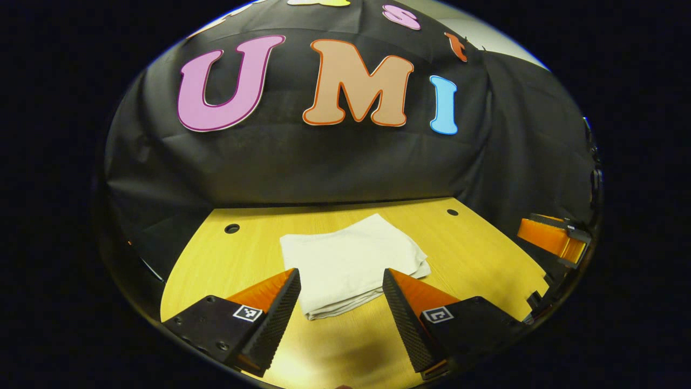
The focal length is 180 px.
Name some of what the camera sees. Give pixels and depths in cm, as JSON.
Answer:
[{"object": "yellow wooden table", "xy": [216, 265], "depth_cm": 31.7}, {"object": "trousers", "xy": [351, 259], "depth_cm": 34.8}]

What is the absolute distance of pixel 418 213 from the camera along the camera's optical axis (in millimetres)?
572

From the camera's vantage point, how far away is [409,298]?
0.091 m

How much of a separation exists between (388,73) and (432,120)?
0.231 meters

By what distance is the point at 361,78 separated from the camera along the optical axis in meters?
0.337

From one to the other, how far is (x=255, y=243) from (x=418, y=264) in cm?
41.8

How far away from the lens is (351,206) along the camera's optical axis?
0.608 meters

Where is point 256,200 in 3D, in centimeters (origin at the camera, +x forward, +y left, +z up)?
(50.0, 28.3, -0.9)

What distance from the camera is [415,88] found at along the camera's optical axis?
1.283 ft

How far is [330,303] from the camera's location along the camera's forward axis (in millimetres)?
249

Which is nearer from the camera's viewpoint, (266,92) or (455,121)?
(266,92)

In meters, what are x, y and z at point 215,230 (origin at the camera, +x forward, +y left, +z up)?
(0.435, 0.422, -0.120)

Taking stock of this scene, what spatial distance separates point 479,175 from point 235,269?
3.275 ft

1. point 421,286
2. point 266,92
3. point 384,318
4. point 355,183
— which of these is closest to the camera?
point 421,286

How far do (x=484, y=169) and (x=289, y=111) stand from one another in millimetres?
826

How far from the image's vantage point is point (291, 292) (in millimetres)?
110

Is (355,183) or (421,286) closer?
(421,286)

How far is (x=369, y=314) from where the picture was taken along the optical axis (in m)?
0.254
